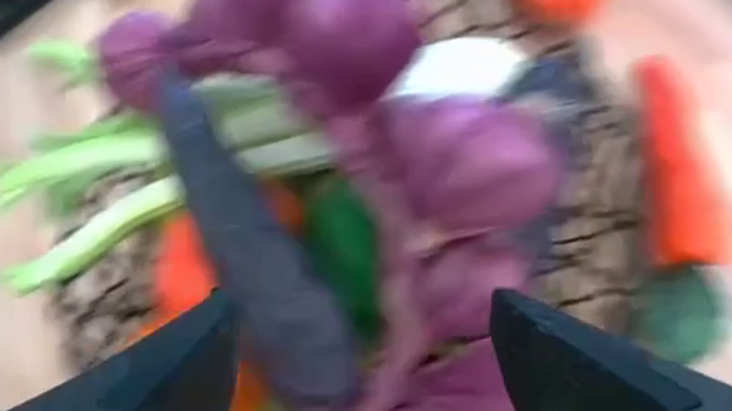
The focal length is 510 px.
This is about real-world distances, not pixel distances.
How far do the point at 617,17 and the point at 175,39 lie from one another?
1.031ft

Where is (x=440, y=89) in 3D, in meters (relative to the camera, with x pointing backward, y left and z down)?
(-0.266, -0.037, -0.059)

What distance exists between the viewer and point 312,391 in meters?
0.167

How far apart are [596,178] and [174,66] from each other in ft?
0.885

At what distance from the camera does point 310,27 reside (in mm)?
176

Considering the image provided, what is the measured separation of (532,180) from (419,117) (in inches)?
1.62

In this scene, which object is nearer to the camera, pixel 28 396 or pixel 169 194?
pixel 169 194

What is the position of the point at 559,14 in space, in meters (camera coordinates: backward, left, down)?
(-0.360, -0.130, -0.130)

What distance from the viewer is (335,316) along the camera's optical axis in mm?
172

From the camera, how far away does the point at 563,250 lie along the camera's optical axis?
334 mm

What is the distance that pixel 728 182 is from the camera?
337mm

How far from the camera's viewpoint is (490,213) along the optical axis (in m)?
0.170

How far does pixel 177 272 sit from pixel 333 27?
11.8cm

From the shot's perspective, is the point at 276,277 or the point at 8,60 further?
the point at 8,60

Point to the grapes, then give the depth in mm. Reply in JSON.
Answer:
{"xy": [454, 172], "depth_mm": 165}

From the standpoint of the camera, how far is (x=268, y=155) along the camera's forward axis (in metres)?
0.234

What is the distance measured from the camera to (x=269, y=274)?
16.6 cm

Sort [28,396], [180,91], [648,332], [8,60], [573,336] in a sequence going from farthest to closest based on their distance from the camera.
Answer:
[8,60]
[28,396]
[648,332]
[180,91]
[573,336]
